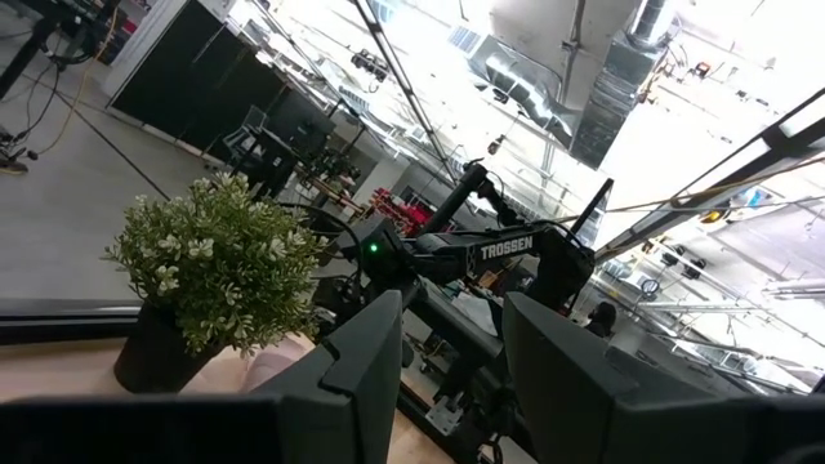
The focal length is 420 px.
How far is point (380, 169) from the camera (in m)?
4.74
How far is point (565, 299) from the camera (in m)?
0.67
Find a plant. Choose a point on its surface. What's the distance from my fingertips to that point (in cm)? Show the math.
Where the fingertips would meet: at (454, 309), depth ≈ 11.0 cm
Plant: at (213, 250), depth ≈ 35.3 cm
Forward = object depth - fingertip depth = 35.3 - 11.0 = 24.3 cm
Right of the fingertips ≈ -18.2 cm
Down from the fingertips ≈ -0.7 cm
Distance = sqrt(forward^2 + right^2 + down^2) = sqrt(24.3^2 + (-18.2)^2 + (-0.7)^2) = 30.4 cm
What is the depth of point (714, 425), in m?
0.04
